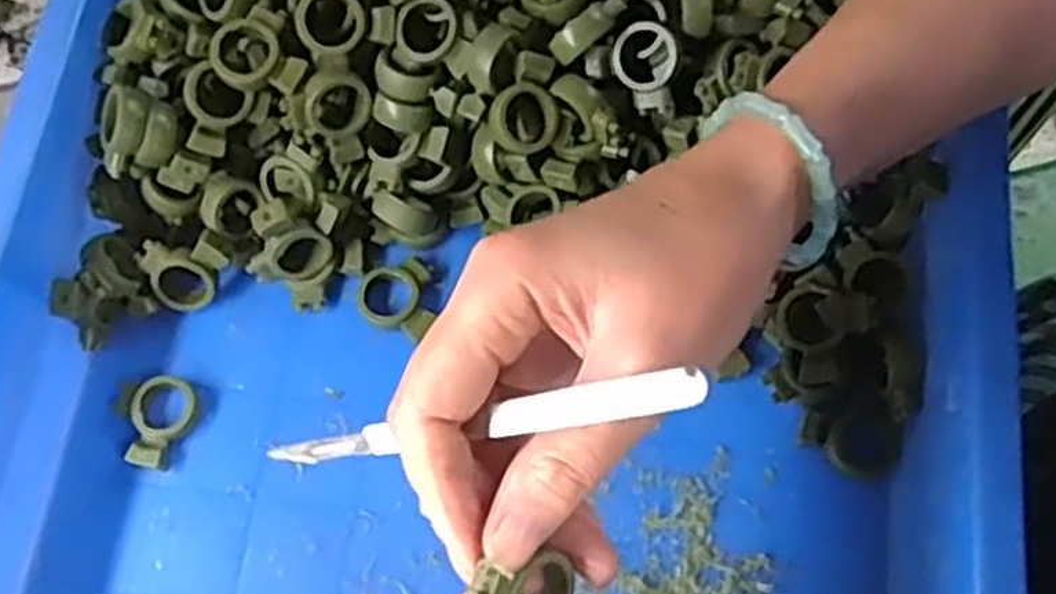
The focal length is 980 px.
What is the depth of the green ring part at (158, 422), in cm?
39.8
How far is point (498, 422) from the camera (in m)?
0.263
